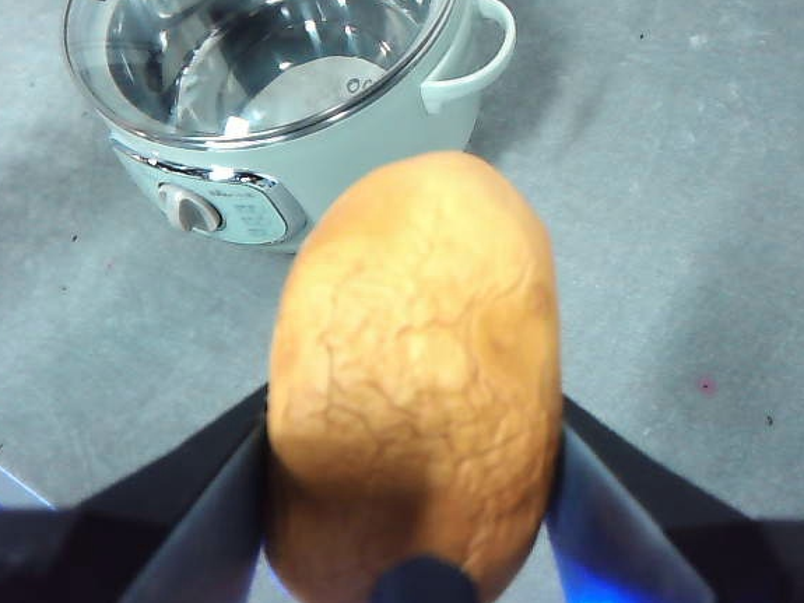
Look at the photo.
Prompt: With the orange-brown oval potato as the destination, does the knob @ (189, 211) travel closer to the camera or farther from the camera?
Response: closer

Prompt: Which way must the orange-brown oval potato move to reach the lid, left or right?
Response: left

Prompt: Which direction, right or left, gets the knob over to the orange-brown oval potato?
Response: right

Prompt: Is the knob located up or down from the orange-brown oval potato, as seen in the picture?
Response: up

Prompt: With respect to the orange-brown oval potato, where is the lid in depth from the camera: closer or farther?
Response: farther

